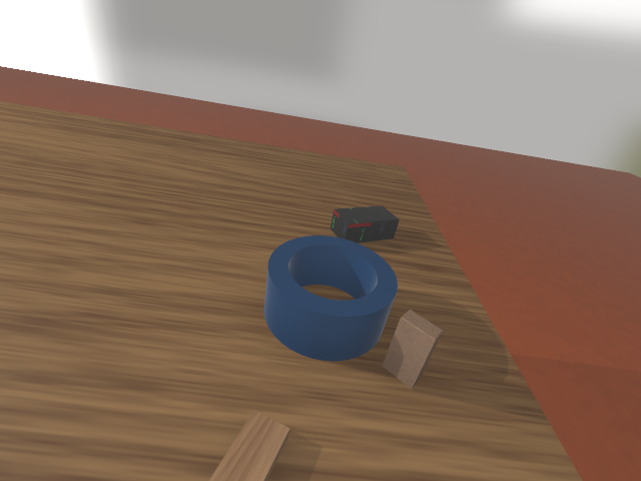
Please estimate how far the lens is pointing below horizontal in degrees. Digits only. 31
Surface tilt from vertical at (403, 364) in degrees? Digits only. 0
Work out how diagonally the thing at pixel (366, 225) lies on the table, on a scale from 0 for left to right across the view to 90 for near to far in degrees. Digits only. 25
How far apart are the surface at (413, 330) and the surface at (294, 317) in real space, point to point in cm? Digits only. 8
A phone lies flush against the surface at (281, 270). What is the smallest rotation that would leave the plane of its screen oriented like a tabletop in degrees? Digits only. 0
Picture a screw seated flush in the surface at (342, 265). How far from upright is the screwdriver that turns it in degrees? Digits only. 90
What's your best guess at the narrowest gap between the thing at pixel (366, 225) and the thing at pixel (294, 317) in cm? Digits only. 7
